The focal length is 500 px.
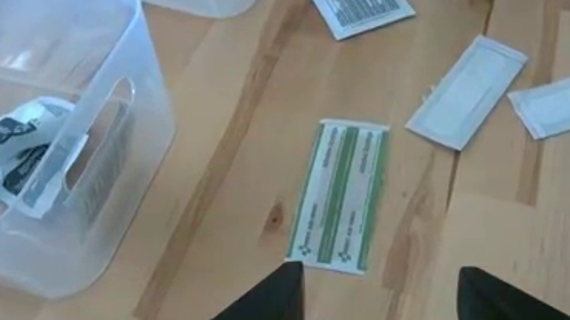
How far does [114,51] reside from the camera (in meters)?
0.219

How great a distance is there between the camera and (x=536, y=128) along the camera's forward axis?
0.268 meters

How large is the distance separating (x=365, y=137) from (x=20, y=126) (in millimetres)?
186

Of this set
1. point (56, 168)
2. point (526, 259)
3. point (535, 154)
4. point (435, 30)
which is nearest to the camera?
point (56, 168)

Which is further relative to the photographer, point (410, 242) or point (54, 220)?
point (410, 242)

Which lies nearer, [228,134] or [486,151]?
[486,151]

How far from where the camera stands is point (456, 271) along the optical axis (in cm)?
22.8

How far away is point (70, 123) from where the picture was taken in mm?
203

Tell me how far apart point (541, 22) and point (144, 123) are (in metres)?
0.252

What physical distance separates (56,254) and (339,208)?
131 mm

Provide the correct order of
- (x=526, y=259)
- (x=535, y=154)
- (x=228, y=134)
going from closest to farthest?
1. (x=526, y=259)
2. (x=535, y=154)
3. (x=228, y=134)

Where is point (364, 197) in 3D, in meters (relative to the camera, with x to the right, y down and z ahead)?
(0.042, 0.020, 0.257)

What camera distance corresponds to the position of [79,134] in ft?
0.686

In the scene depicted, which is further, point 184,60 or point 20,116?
point 184,60

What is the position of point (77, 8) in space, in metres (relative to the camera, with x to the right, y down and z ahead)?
(-0.106, -0.078, 0.277)

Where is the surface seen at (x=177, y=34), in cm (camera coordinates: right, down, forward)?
(-6.8, -8.1, 34.2)

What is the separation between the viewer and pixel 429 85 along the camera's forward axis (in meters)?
0.294

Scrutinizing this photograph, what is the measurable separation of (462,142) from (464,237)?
58 millimetres

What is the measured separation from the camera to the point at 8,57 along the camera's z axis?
1.139 ft

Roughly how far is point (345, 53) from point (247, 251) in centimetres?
14.3

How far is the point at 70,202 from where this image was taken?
216mm

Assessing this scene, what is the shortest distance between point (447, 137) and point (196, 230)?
0.473 ft

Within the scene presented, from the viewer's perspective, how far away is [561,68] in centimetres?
29.0
